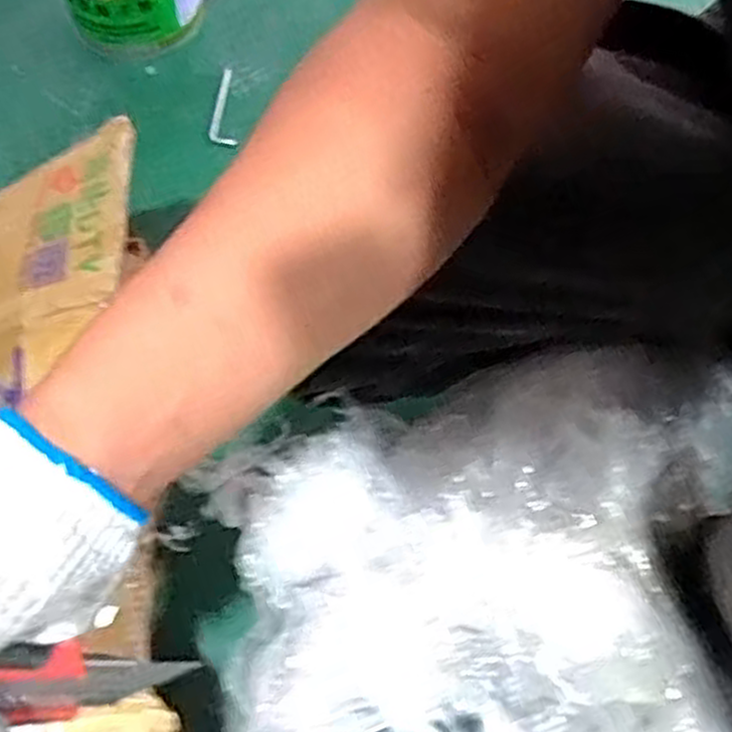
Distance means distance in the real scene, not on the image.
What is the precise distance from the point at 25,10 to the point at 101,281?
1.802 feet

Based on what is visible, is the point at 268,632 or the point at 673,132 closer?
the point at 673,132

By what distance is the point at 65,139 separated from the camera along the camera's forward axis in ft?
2.748

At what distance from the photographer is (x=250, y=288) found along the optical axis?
0.945 ft

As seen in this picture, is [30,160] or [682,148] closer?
[682,148]

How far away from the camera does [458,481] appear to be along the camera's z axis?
47.8 cm

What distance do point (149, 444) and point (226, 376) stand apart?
36mm

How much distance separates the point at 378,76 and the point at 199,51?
0.653 m

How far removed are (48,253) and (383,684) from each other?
0.363 m

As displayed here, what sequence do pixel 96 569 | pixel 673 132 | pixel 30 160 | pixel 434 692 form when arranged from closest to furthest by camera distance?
pixel 96 569 < pixel 673 132 < pixel 434 692 < pixel 30 160

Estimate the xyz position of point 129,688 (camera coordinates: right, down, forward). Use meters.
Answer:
(-0.090, 0.121, 0.313)

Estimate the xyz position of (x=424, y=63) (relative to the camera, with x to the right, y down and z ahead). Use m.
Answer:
(0.023, -0.120, 0.311)

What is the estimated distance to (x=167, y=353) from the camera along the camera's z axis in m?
0.276

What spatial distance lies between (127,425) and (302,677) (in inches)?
10.04

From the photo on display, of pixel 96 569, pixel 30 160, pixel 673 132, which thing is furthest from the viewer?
pixel 30 160

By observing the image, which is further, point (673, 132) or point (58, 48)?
point (58, 48)

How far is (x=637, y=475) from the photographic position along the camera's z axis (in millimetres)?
436

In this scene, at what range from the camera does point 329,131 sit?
1.028 feet

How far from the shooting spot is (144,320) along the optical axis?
0.918 feet

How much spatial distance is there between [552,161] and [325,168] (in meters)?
0.151

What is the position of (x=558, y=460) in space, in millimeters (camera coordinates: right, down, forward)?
(99, 47, 436)

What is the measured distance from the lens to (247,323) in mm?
289

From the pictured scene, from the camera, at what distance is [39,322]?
0.551 m
